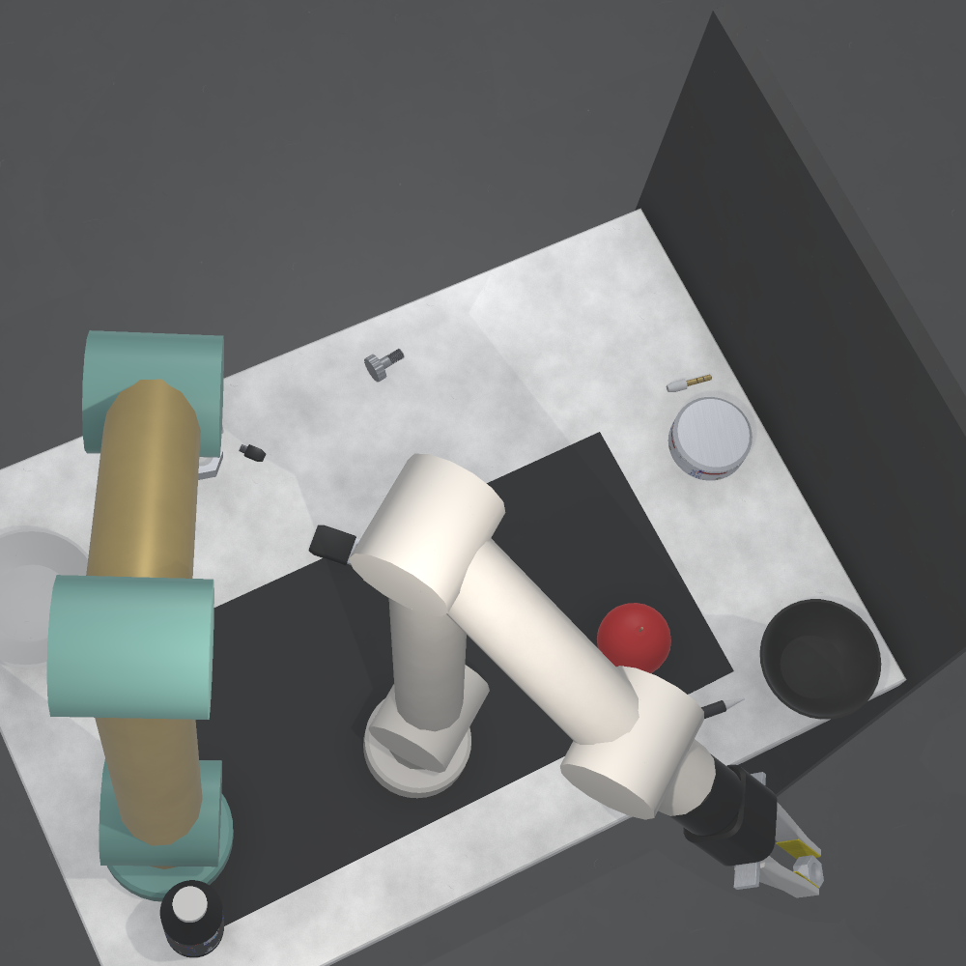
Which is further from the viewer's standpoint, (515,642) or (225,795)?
(225,795)

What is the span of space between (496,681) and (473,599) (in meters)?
0.62

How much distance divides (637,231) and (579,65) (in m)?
0.96

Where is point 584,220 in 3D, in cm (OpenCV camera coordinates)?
(15.3, -39.4, 303.1)

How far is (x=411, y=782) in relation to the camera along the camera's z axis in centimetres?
196.2

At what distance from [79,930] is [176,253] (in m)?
0.98

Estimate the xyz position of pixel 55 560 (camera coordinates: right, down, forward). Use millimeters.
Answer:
(-430, 78, 2025)

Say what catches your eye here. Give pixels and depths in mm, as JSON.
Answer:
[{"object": "can", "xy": [710, 439], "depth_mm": 2120}, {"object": "nut", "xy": [809, 868], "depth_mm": 1693}]

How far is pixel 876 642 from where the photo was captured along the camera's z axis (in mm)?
2061

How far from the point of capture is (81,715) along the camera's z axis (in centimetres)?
134.5

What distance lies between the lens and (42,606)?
6.606 feet

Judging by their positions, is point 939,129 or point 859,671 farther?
point 939,129

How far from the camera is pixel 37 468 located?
206.5 cm

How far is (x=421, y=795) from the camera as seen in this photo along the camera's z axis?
1978 mm

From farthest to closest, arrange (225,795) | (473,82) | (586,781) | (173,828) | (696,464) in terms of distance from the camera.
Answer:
1. (473,82)
2. (696,464)
3. (225,795)
4. (173,828)
5. (586,781)

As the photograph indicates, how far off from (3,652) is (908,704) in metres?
1.37

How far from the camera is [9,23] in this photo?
303.7 centimetres

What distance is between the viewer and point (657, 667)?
202.2 cm
